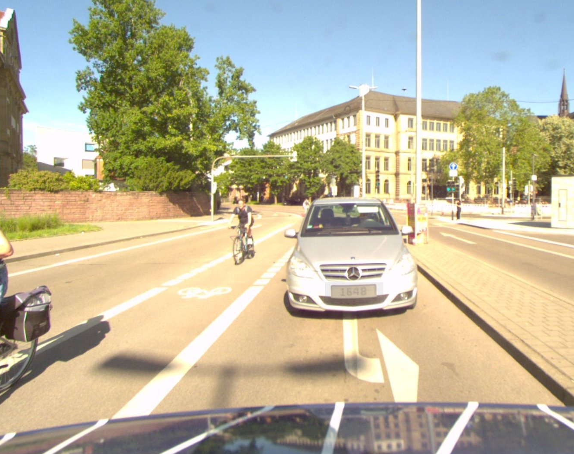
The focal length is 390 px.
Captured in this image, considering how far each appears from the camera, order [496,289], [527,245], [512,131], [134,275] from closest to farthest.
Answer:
[496,289]
[134,275]
[527,245]
[512,131]

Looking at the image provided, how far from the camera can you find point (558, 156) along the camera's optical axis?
59047mm

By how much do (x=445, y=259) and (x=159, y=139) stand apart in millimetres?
29763

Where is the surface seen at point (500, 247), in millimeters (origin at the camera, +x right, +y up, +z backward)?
(7250, -718, -12518)

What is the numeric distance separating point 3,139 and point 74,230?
106ft

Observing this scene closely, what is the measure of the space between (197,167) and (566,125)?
61.0 m

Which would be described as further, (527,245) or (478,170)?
(478,170)

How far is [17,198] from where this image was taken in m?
26.2

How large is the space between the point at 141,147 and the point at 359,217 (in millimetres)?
31423

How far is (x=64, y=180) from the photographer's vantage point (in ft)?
93.5

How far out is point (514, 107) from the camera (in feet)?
194

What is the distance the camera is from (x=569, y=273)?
8.06 meters

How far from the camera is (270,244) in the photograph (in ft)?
51.7

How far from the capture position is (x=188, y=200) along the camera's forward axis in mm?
37710

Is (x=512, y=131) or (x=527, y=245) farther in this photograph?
(x=512, y=131)

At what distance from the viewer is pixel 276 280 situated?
28.5ft

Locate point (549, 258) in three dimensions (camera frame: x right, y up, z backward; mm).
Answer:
(7441, -894, -10269)

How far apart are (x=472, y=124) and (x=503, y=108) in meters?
5.39

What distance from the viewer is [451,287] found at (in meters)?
6.48

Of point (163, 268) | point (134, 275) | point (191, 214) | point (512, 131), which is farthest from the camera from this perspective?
point (512, 131)

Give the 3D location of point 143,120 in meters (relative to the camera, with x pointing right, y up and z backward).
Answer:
(-11.49, 8.77, -33.86)

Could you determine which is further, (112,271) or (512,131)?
(512,131)

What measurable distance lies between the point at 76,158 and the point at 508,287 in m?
90.8
